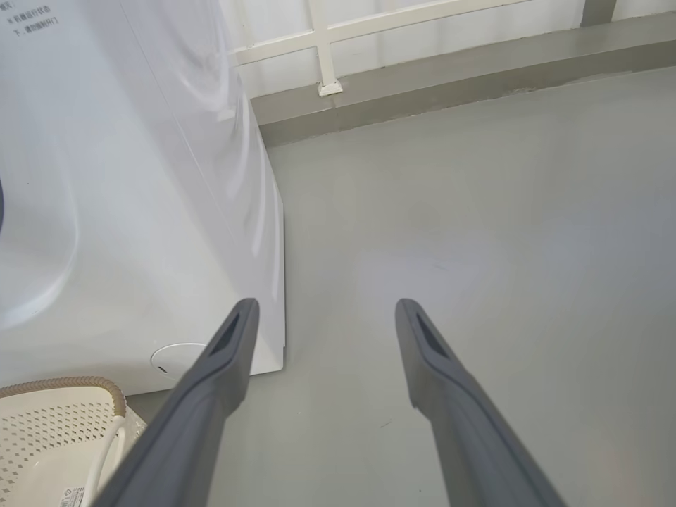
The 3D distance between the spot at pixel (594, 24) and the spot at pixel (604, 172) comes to 72.8 cm.
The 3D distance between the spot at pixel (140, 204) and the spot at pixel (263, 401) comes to 33.4 cm.
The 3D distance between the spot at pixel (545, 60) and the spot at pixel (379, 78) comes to 44.9 cm.
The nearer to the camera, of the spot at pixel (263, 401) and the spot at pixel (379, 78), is the spot at pixel (263, 401).
